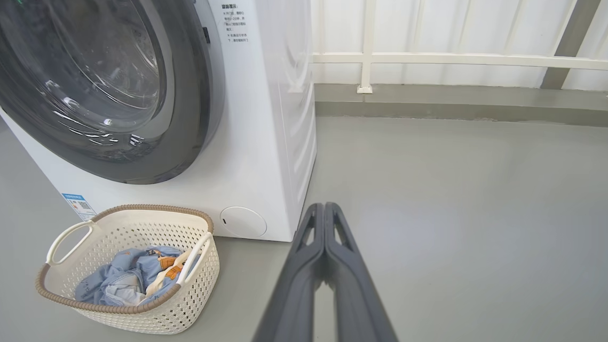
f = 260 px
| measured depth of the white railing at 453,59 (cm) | 105.5 |
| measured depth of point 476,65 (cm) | 117.9 |
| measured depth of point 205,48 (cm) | 33.2 |
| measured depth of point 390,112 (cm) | 115.4 |
